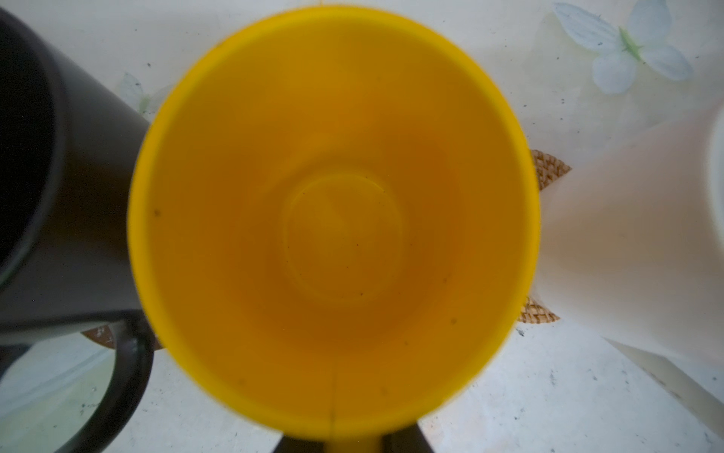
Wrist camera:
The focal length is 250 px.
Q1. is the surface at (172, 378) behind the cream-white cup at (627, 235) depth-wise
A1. yes

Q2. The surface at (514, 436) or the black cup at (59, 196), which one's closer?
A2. The black cup at (59, 196) is closer to the camera.

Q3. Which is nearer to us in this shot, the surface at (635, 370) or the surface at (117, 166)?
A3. It's the surface at (117, 166).

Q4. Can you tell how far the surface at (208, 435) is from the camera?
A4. The depth is 13.8 cm.

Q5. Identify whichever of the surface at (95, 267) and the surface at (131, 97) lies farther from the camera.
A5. The surface at (131, 97), by depth.

